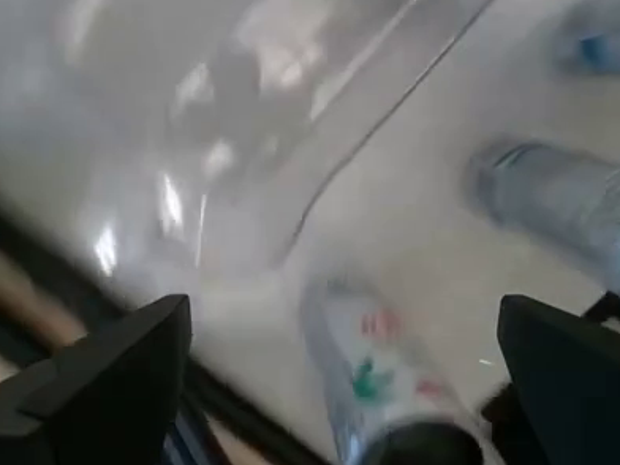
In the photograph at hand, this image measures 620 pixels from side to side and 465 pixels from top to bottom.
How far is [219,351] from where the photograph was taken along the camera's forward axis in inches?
14.14

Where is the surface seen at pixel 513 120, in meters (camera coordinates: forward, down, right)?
(0.331, -0.072, 0.131)

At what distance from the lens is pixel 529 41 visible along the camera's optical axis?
0.316 metres

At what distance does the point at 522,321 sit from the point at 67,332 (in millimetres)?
318

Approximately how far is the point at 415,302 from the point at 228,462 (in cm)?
16.4

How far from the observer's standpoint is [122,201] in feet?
1.041

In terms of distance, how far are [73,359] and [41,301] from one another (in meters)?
0.294

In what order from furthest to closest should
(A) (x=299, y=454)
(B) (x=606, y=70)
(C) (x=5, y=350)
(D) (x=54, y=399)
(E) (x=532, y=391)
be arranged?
(A) (x=299, y=454) > (C) (x=5, y=350) > (B) (x=606, y=70) > (E) (x=532, y=391) > (D) (x=54, y=399)

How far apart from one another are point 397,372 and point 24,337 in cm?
25.0

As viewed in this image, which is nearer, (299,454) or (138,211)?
(138,211)

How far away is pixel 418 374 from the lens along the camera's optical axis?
0.737 feet

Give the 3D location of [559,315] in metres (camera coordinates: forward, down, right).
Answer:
(0.094, 0.015, 0.045)

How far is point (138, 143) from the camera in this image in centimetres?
30.7

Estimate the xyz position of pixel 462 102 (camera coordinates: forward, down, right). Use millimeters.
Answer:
(323, -82, 96)

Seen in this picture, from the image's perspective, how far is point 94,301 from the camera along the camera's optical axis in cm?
33.3

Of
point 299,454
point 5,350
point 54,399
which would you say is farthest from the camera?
point 299,454

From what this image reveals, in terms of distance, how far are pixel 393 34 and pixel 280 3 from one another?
6.9cm

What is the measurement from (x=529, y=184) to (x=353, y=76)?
0.120m

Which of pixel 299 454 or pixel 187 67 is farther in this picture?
pixel 299 454

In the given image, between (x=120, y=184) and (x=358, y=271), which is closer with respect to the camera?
(x=120, y=184)

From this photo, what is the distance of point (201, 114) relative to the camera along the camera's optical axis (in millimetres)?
306

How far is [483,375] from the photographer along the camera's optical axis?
0.393 meters

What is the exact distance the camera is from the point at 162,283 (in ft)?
1.108
